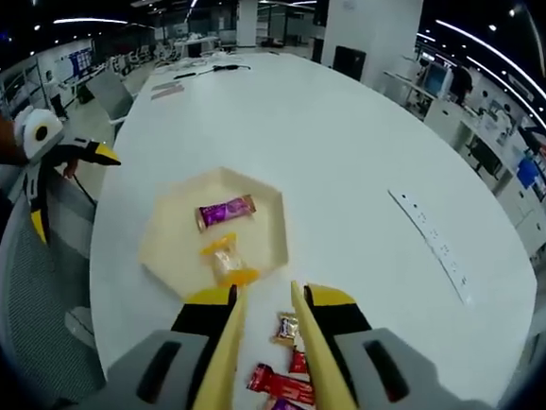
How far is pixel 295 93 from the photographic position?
0.656 meters

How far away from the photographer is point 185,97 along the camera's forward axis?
606 millimetres

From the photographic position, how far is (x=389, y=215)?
1.061 ft

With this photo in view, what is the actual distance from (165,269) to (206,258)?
6.1 cm

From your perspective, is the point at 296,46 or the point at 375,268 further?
the point at 296,46

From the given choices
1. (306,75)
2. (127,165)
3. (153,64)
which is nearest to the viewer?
(127,165)

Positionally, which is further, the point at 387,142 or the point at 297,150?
the point at 387,142

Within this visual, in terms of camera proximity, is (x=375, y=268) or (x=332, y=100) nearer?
(x=375, y=268)

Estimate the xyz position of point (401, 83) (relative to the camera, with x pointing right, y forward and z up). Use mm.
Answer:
(1983, 2150, 1841)

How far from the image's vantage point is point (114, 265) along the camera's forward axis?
0.739 ft

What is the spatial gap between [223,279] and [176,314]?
0.270ft

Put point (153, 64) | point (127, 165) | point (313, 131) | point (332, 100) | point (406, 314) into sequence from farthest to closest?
point (153, 64), point (332, 100), point (313, 131), point (127, 165), point (406, 314)

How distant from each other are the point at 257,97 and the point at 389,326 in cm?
70.0

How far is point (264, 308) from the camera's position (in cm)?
22.1

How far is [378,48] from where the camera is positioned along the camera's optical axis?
1733 mm

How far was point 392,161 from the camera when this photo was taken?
435 mm

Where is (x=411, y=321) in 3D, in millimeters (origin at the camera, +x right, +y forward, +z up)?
(202, 202, -173)

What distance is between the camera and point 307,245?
0.281 meters

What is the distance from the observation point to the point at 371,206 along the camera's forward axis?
33.4cm

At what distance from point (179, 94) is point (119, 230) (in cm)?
60.8

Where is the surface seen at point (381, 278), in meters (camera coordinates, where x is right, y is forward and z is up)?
(0.159, 0.249, -0.109)

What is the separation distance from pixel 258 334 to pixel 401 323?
7.92 inches

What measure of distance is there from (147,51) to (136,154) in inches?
277.56
